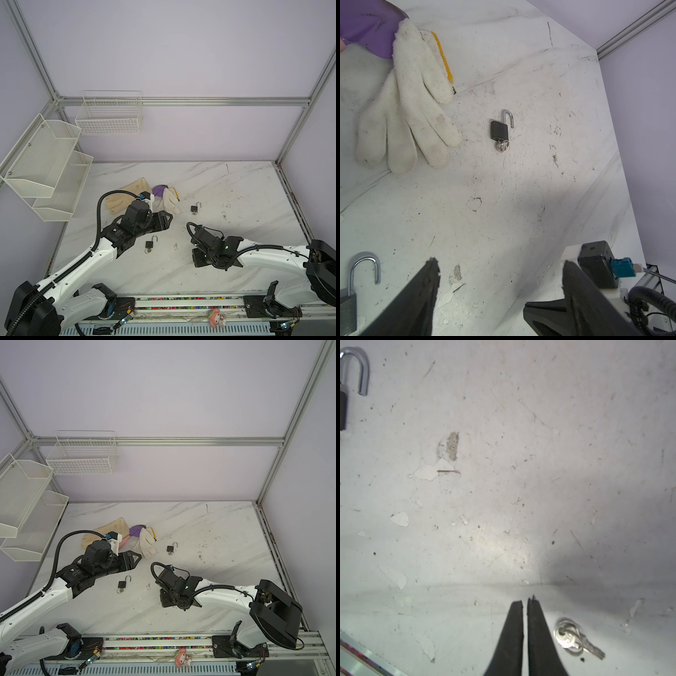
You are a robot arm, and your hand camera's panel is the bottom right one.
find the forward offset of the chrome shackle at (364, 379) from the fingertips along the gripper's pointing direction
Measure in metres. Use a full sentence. To be level with the chrome shackle at (364, 379), the gripper must still advance 0.105 metres.
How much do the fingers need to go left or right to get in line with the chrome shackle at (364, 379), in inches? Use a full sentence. Measured sideways from the fingers, the position of the chrome shackle at (364, 379) is 4.6 inches to the left.
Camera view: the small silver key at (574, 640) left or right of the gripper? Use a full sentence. To reach the small silver key at (574, 640), the hand has to go right.
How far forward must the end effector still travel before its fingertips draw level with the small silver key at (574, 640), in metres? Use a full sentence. To be level with the small silver key at (574, 640), the gripper must still advance 0.007 metres.
